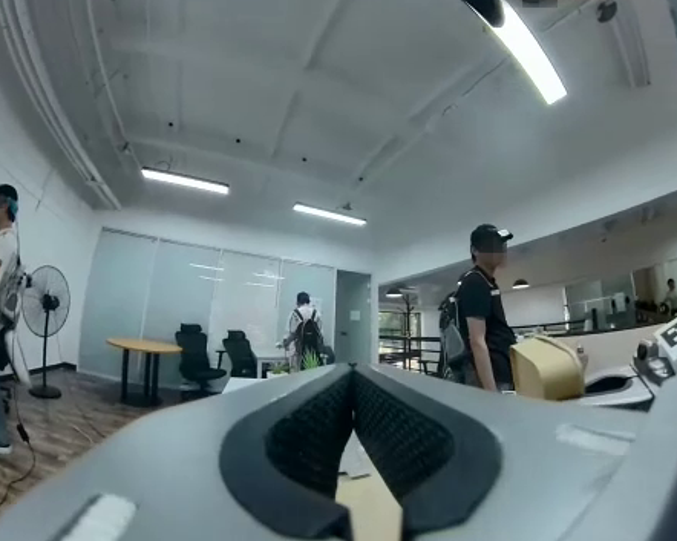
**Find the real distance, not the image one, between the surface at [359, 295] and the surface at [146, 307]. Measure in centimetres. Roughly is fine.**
Roughly 437 cm in a straight line.

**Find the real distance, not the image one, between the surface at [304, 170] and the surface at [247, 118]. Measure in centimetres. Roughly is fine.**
Roughly 131 cm in a straight line.

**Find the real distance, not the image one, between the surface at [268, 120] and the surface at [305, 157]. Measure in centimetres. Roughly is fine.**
Roughly 91 cm in a straight line.

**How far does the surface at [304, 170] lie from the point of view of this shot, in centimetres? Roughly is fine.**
I'd say 384 cm.

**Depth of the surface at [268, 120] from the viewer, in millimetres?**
Estimated at 2844 mm.

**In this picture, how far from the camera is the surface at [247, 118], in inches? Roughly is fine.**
About 111 in.

